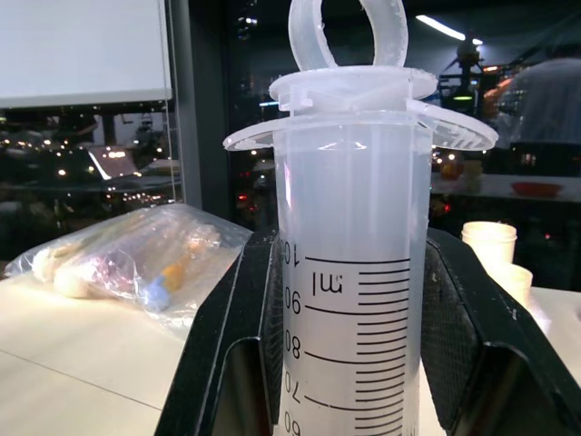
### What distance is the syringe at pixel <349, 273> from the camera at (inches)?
3 inches

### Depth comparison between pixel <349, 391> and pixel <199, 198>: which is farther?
pixel <199, 198>

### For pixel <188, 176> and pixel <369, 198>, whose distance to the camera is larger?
pixel <188, 176>

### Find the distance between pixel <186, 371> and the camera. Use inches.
2 inches

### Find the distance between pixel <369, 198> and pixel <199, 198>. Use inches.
31 inches

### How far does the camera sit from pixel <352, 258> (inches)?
3 inches

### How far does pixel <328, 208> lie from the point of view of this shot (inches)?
3 inches

